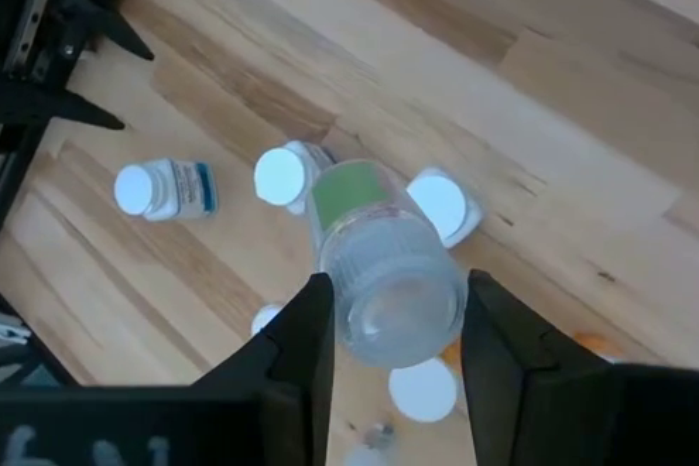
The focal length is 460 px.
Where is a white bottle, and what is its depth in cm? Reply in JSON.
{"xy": [164, 187], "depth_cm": 36.3}
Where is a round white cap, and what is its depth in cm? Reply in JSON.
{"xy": [280, 172], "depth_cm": 31.0}
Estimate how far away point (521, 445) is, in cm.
6.1
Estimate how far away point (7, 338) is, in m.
0.527
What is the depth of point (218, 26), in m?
0.421
